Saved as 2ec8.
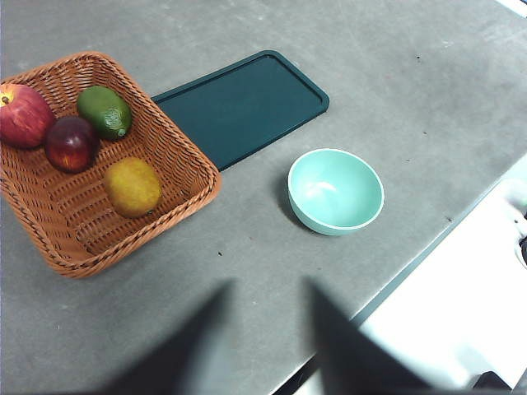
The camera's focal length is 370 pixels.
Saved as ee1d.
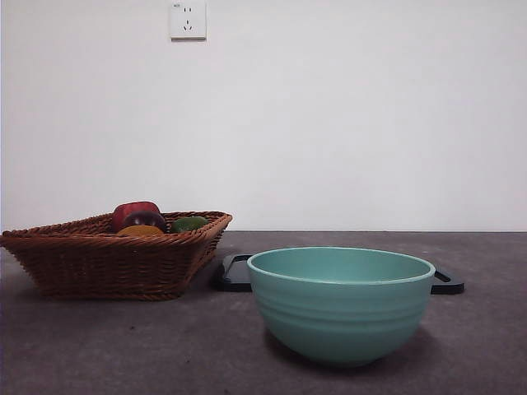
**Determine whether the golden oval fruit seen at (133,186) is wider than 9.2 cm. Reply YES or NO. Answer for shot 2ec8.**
NO

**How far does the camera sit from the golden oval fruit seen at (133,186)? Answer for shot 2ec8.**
41.6 cm

